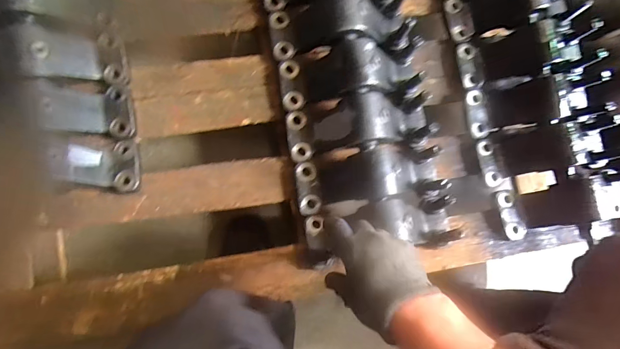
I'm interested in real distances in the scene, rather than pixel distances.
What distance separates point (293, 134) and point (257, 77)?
0.12 meters

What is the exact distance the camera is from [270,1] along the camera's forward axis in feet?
1.94

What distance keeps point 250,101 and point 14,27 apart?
13.14 inches

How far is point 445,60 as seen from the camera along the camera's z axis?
627mm

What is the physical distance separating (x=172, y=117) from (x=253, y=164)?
14.9 centimetres

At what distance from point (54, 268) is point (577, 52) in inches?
39.09

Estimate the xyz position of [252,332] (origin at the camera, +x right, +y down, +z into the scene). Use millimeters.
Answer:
(-50, 138, 316)

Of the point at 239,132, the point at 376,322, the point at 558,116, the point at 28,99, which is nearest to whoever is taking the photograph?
the point at 376,322

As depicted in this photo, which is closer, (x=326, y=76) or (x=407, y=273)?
(x=407, y=273)

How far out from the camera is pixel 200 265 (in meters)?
0.54

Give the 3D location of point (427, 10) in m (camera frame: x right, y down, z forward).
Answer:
(0.207, -0.290, 0.637)

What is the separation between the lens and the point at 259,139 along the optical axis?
0.81 meters

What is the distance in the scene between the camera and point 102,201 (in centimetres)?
54.6

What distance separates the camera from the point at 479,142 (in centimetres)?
60.2

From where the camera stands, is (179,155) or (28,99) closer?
(28,99)

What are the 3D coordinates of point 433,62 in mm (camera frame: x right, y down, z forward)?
(217, -197, 632)

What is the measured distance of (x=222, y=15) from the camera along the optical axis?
0.60 metres

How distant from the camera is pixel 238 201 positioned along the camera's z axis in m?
0.57

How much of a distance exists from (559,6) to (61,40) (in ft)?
2.74

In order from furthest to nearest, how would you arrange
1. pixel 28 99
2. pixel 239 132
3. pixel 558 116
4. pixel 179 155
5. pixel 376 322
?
pixel 239 132 → pixel 179 155 → pixel 558 116 → pixel 28 99 → pixel 376 322

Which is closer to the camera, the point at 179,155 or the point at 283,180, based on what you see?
the point at 283,180

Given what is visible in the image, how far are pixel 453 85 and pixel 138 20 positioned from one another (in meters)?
0.53

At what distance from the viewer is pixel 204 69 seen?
58.5cm
